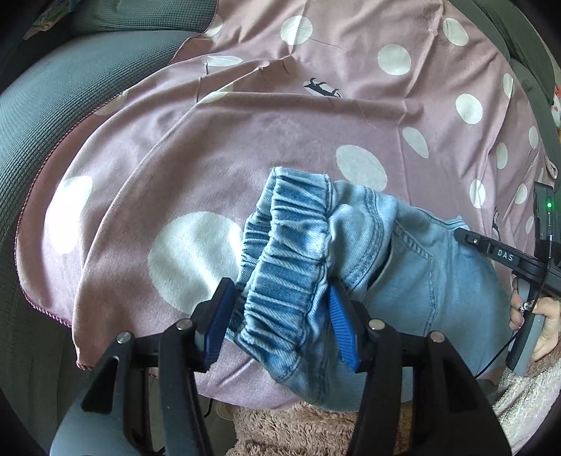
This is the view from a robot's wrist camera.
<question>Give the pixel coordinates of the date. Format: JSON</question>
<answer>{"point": null}</answer>
